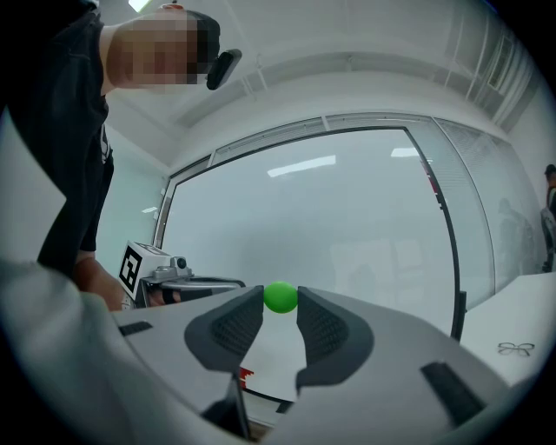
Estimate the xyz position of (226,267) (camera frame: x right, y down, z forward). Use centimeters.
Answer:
(-17.8, 15.1, 40.6)

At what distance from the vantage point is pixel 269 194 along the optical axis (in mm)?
424

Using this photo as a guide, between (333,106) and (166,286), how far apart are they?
5.086ft

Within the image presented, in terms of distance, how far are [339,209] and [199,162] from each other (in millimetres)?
1660

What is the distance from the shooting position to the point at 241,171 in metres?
0.50

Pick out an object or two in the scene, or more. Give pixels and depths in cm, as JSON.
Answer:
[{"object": "small green magnet", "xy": [280, 296], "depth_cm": 9.9}, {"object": "whiteboard", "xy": [347, 227], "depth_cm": 31.7}]

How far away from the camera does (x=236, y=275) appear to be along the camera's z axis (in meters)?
0.39

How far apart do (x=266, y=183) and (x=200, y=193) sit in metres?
0.36

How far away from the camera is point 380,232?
0.934 ft

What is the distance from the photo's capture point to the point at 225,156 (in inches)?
46.77

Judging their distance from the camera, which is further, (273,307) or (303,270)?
(303,270)

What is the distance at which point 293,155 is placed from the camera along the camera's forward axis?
0.44 metres

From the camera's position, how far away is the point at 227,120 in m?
1.41

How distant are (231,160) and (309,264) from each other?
54.5 centimetres

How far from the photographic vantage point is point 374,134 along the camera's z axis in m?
0.35

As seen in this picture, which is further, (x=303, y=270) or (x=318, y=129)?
(x=318, y=129)

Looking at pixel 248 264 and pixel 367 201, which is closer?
pixel 367 201

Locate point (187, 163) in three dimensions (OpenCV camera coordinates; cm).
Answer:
(-118.2, -74.4, 138.7)
